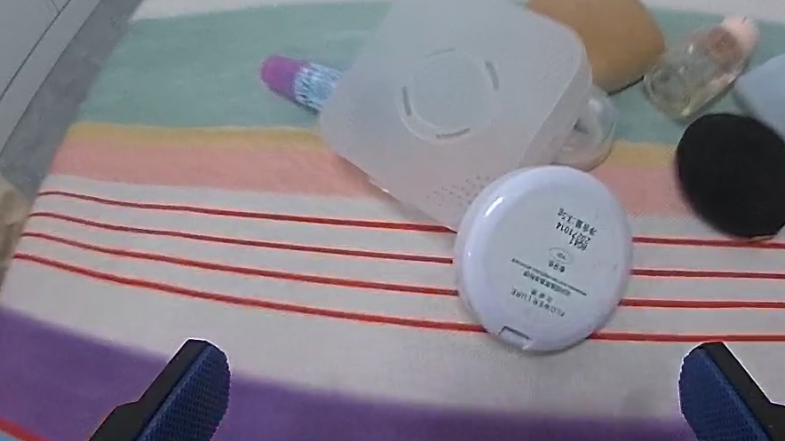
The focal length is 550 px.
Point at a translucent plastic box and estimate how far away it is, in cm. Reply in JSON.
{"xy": [457, 98], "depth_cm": 18.3}
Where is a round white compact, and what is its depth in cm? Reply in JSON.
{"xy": [543, 258], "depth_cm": 15.7}
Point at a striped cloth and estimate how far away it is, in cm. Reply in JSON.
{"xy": [368, 434], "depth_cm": 16.3}
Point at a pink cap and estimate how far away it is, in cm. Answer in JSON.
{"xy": [741, 33], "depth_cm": 20.9}
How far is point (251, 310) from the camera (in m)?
0.189
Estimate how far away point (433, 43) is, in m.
0.191
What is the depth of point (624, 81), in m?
0.220
